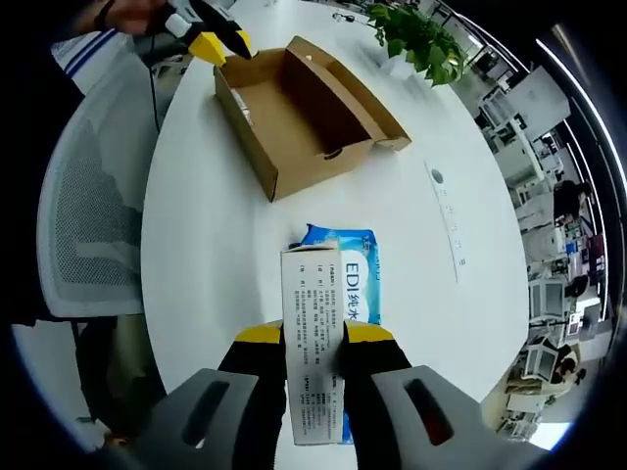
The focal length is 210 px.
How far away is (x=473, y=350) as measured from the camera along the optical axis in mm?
331

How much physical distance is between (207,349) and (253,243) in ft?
0.542

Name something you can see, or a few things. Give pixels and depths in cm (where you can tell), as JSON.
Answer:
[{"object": "blue wipes pack", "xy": [345, 278]}, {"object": "open cardboard shoe box", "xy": [294, 109], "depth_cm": 35.9}, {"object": "white table", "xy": [206, 254], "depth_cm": 25.4}]

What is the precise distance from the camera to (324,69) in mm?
401

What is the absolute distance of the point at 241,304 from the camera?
9.82 inches

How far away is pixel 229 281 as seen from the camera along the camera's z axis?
0.831 feet

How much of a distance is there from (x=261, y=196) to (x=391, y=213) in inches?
8.85

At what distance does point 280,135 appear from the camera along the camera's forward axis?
0.330 metres

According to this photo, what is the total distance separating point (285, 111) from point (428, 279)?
42.3 centimetres

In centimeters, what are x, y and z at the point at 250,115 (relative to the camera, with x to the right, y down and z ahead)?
(-12.0, -21.6, 32.7)

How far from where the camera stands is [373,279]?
0.265 meters

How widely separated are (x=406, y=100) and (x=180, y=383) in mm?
846

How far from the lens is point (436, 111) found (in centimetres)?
55.0

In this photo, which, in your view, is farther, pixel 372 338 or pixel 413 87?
pixel 413 87

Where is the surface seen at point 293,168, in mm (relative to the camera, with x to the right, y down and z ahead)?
(-24, -70, 225)

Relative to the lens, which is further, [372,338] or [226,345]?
[226,345]

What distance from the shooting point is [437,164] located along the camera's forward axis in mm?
442

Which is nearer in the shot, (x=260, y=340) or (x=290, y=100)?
(x=260, y=340)
